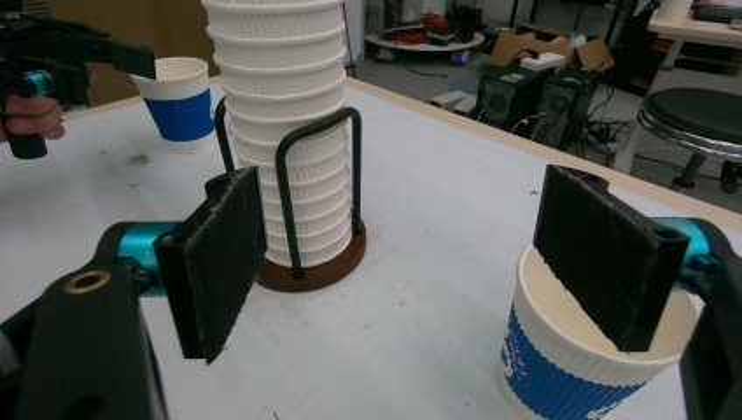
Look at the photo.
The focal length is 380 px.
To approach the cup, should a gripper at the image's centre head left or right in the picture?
left
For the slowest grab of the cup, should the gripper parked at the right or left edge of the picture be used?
right
